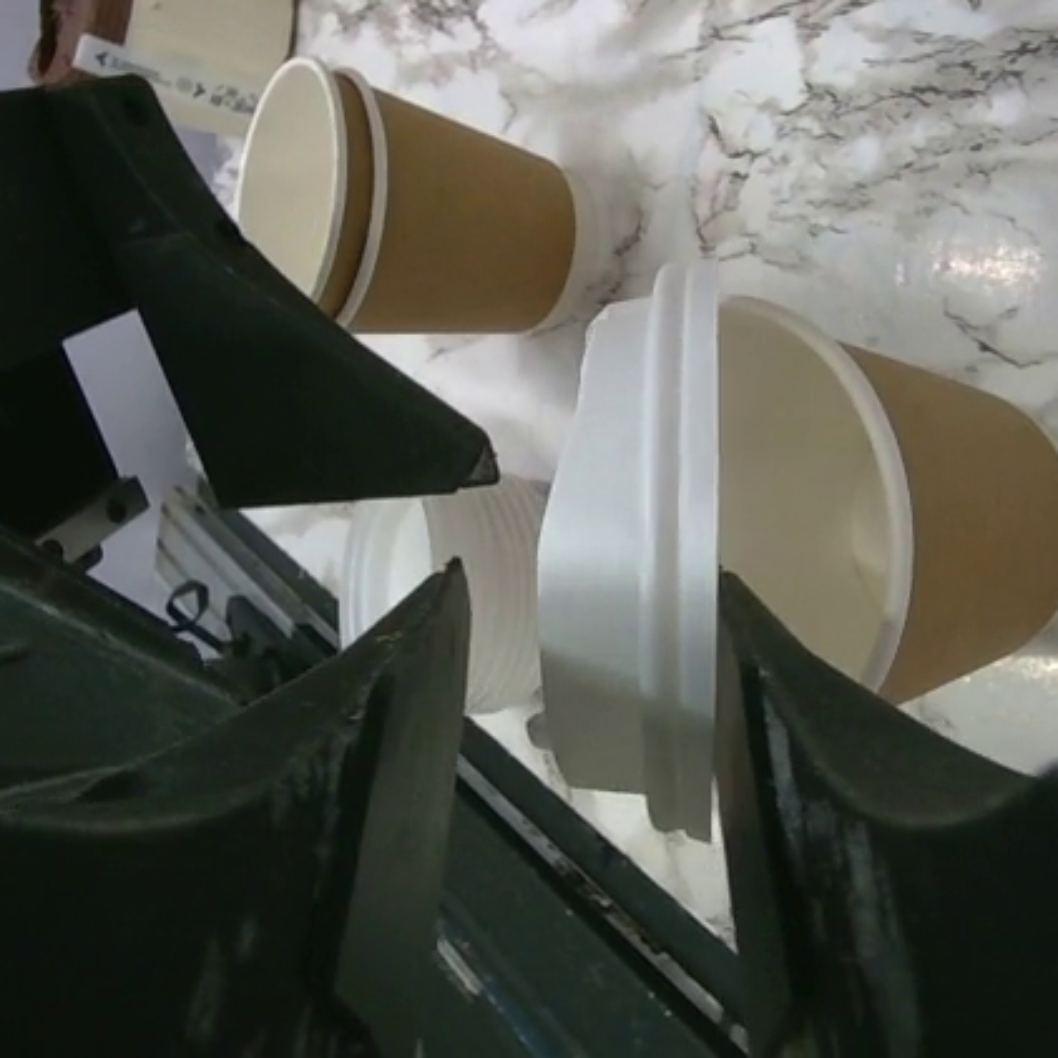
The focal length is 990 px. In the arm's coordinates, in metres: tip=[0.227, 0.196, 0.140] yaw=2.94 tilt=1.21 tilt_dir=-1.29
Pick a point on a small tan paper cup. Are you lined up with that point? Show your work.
Small tan paper cup: pixel (958, 516)
Where the gripper would land if lowered vertically: (1027, 577)
Offset right in the picture ~ 0.024 m (as if seen from straight overhead; perspective puts the point's pixel left of the landing spot)
Offset up in the picture ~ 0.011 m
Picture right, in the arm's axes = (cos(yaw), sin(yaw)) = (cos(2.94), sin(2.94)) = (-0.980, 0.200)
Picture up, in the arm's axes = (-sin(yaw), cos(yaw)) = (-0.200, -0.980)
Move = offset right * picture right + offset up * picture up = 0.024 * (-0.980, 0.200) + 0.011 * (-0.200, -0.980) = (-0.026, -0.006) m
Goal = tip + move = (0.227, 0.196) + (-0.026, -0.006) = (0.201, 0.190) m
Distance to move = sqrt((-0.026)**2 + (-0.006)**2) = 0.027 m
Lined up (within 0.02 m)? 0.027 >= 0.02, so no
